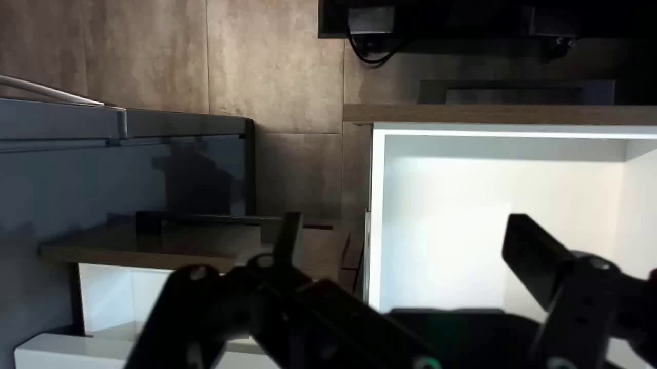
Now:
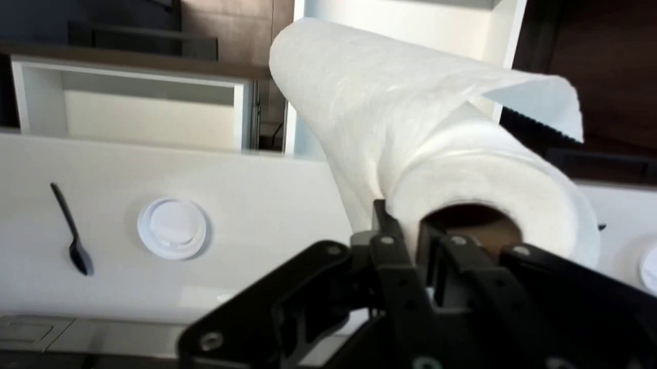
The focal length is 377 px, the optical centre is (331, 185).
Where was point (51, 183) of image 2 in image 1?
out of view
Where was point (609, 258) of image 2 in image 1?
out of view
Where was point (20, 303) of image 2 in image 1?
out of view
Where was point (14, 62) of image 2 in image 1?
[81, 263]
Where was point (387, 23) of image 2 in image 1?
[484, 184]
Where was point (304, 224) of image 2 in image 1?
out of view
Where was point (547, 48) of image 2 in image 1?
out of view
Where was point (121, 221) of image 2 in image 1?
out of view
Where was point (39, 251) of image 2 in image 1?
out of view
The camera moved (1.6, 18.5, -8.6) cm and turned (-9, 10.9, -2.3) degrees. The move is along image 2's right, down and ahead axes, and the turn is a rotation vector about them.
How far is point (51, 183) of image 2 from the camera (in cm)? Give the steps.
Same point in image 1: out of view, so can't triangulate
Depth ≈ 50.5 cm
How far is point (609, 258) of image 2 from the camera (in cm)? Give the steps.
Same point in image 1: out of view, so can't triangulate
Depth ≈ 60.7 cm
